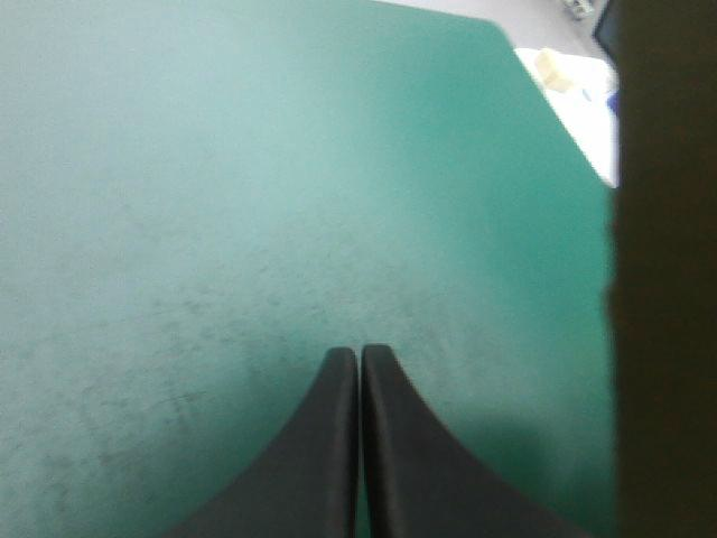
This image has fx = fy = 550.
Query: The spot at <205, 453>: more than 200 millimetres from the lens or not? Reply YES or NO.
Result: YES
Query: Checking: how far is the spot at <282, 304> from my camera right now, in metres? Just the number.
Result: 0.383
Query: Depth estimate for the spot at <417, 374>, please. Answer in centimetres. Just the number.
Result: 41.4
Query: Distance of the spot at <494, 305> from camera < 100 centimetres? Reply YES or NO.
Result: YES
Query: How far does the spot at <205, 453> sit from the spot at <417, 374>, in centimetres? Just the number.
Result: 16.8
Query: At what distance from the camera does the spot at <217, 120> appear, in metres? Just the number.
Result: 0.441
